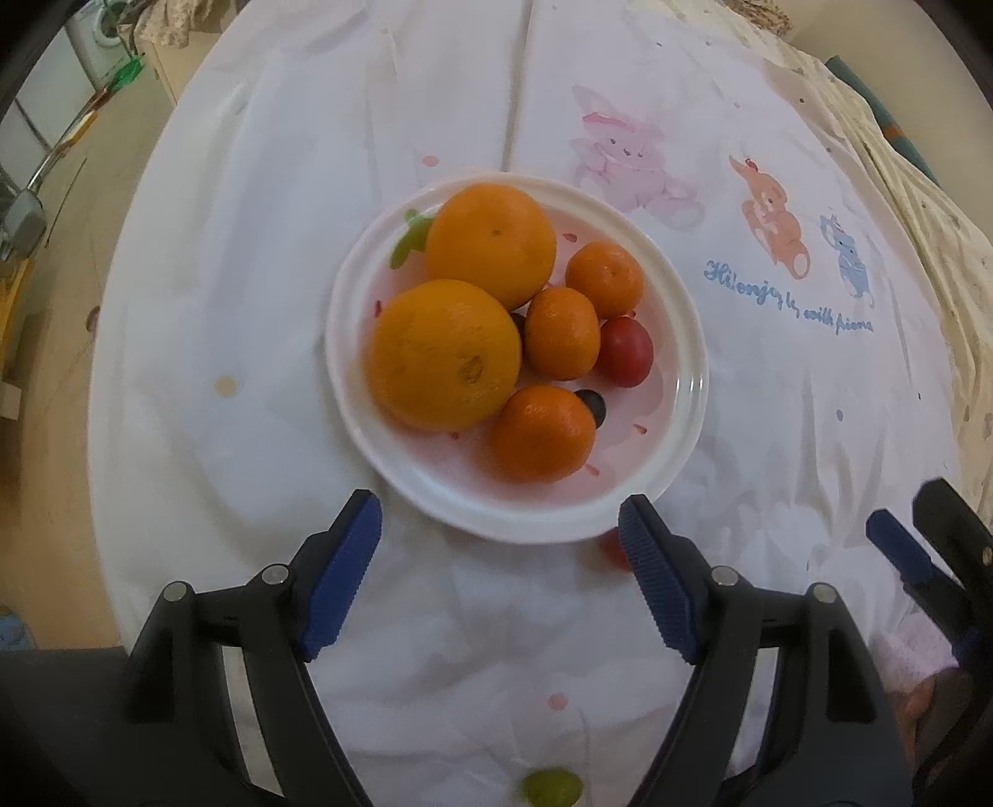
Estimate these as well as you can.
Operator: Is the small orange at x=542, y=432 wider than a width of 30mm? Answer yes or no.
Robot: Yes.
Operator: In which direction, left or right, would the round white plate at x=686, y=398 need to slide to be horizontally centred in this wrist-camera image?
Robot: Left.
